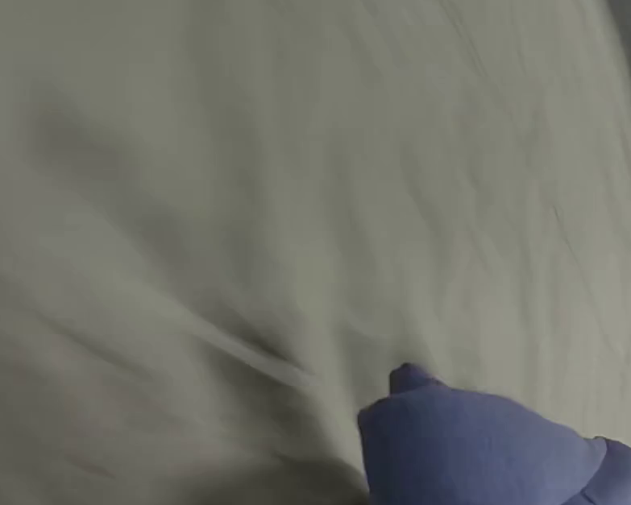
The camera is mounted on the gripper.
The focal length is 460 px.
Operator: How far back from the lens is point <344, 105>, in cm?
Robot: Point <344, 105> appears at a camera distance of 15.4 cm.
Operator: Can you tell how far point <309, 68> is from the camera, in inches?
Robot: The distance from the camera to point <309, 68> is 5.7 in.
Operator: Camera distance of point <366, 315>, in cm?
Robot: In this image, the depth of point <366, 315> is roughly 15.2 cm.
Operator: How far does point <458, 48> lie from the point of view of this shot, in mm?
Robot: The camera is separated from point <458, 48> by 204 mm.
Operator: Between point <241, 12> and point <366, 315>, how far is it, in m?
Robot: The 3D distance between point <366, 315> and point <241, 12> comes to 0.105 m.
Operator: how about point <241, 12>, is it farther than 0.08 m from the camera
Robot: Yep
